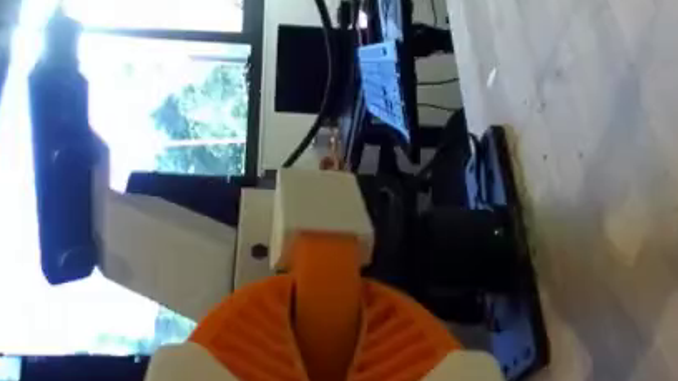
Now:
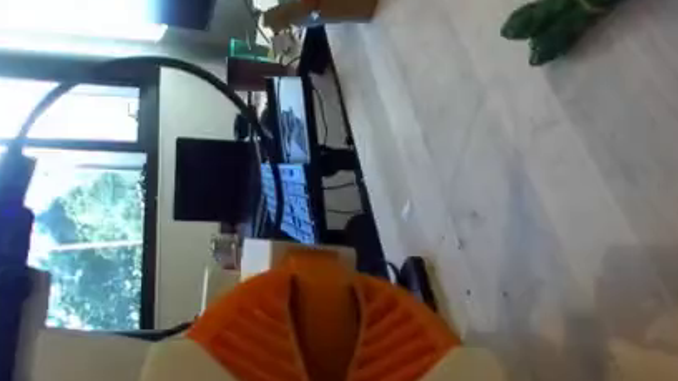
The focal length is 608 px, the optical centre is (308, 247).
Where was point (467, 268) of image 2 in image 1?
[546, 133]
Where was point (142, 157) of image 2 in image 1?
[247, 48]
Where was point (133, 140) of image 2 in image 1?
[239, 31]
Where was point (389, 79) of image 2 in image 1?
out of view
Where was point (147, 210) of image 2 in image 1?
[250, 103]
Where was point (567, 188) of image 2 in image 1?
[655, 32]
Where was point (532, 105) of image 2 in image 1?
out of view
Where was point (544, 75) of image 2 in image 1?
out of view
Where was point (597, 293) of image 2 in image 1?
[671, 144]
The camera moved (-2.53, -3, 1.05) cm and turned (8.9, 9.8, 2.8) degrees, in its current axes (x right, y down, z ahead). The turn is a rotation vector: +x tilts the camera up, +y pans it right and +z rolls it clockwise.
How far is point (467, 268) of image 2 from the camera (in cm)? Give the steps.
In image 1: (546, 133)
Lens distortion: small
Corrected for the turn = (546, 133) rotated by (-8.9, -9.8, -2.8) degrees = (426, 224)
Parallax in y = 224 - 268 = -44 px
Pixels from centre = 224 - 247 = -23 px
Depth = (focal length * move down - pixels from centre * move ahead) / parallax = (608 * (-3) - (-23) * 1.05) / (-44) = (-1824 - (-24.15)) / (-44) = -1799.85 / (-44) = 40.9 cm
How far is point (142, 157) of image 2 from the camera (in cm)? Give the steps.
In image 1: (247, 48)
Lens distortion: small
Corrected for the turn = (247, 48) rotated by (-8.9, -9.8, -2.8) degrees = (136, 149)
Parallax in y = 149 - 157 = -8 px, too small to triangulate
Depth by eye ~ 227.7 cm
